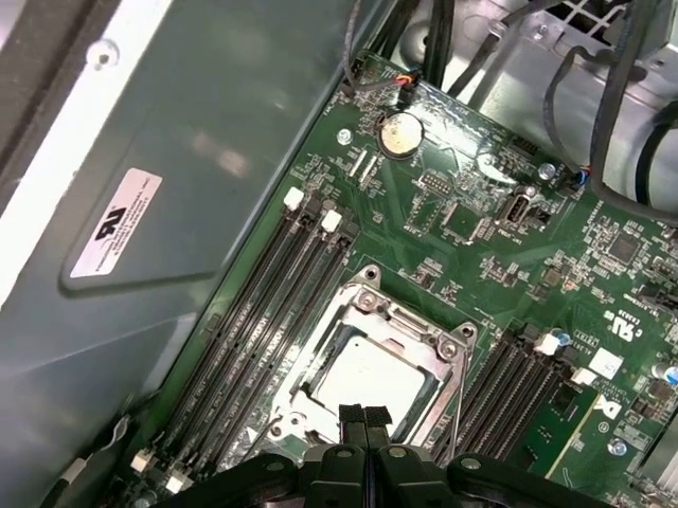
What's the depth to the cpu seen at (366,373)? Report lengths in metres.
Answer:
0.203
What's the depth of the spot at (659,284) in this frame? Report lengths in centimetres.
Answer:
20.3
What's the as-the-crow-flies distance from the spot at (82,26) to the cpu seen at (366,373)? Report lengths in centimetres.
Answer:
17.4
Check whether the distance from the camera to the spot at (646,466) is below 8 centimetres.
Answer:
Nope.
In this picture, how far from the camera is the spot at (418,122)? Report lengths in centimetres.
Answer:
20.2
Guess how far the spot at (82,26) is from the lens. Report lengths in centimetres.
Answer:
6.4
